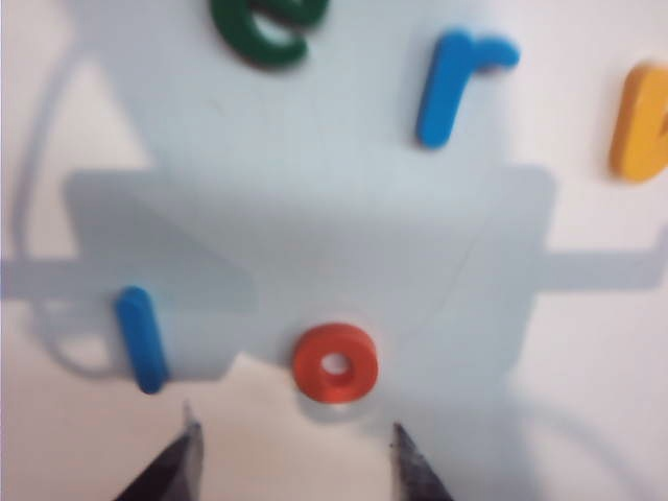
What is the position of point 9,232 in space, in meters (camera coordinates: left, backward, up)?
(0.082, -0.119, 0.004)

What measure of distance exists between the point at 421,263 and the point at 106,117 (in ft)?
0.272

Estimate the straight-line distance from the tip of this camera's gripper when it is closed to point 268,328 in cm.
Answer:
4.2

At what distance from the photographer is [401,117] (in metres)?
0.108

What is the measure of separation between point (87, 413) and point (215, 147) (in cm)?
9.6

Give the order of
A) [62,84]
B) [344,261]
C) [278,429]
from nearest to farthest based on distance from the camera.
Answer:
[62,84] → [344,261] → [278,429]

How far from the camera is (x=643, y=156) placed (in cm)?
10.8

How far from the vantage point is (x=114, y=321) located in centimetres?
13.2

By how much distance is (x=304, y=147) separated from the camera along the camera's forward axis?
111 mm

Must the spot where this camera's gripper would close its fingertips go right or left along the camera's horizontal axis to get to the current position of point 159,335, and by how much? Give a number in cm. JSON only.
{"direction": "left", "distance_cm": 4.1}

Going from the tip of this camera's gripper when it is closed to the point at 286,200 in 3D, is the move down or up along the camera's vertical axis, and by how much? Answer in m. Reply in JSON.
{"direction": "up", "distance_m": 0.049}

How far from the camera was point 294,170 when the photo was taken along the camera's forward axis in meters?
0.113

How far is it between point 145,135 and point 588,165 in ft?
0.342

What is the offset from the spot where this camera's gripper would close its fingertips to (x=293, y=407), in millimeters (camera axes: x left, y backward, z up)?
(5, -51, -12)

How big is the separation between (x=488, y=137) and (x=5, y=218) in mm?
119

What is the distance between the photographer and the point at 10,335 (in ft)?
0.437

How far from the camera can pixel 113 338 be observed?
0.134 metres

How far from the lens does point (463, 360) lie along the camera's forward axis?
141 mm

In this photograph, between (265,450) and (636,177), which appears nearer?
(636,177)

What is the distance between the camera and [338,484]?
0.535ft

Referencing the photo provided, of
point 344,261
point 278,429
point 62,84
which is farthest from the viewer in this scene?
point 278,429

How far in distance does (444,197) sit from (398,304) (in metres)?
0.033

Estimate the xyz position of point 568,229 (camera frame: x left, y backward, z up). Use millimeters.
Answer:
(-59, -122, 5)

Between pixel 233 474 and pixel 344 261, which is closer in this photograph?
pixel 344 261

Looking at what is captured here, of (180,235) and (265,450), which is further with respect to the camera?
(265,450)

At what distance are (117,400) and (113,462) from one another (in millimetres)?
28

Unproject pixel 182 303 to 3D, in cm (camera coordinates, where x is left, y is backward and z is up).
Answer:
(4.3, -12.9, -1.5)
